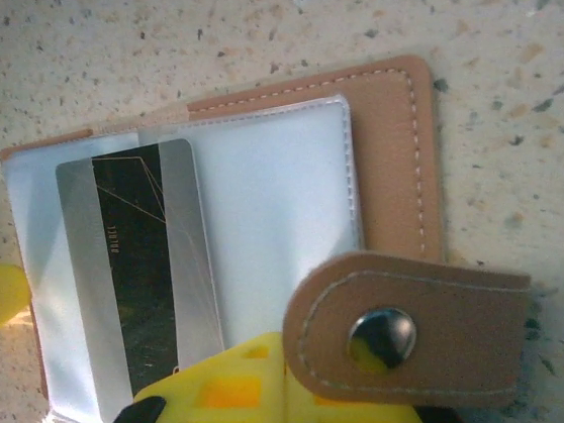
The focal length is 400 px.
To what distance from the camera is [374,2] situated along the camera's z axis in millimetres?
79

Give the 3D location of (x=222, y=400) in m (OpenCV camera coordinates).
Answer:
(-0.011, 0.035, 0.073)

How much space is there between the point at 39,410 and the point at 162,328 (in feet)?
0.381

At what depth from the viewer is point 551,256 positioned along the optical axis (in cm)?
7.0

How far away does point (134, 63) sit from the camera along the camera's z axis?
4.56 inches

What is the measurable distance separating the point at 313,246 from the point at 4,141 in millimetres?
148

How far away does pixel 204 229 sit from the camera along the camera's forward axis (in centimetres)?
10.0

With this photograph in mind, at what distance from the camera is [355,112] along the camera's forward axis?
3.23 inches

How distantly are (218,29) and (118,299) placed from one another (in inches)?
3.28

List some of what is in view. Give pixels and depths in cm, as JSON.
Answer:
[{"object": "tan-pink leather card holder", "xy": [390, 153], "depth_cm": 8.0}, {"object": "silver-and-dark credit card", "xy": [138, 265], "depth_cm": 11.4}]

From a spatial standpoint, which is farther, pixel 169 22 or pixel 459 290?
pixel 169 22

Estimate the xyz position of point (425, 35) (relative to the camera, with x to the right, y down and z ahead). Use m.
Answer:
(0.027, -0.034, 0.075)

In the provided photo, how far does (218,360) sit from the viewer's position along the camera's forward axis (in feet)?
0.250

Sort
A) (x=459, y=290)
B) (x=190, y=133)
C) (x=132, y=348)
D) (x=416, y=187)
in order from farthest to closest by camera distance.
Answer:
(x=132, y=348), (x=190, y=133), (x=416, y=187), (x=459, y=290)

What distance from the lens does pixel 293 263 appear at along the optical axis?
0.294 feet

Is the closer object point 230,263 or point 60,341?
point 230,263

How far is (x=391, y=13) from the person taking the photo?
0.254 ft

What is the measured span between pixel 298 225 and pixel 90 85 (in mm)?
89
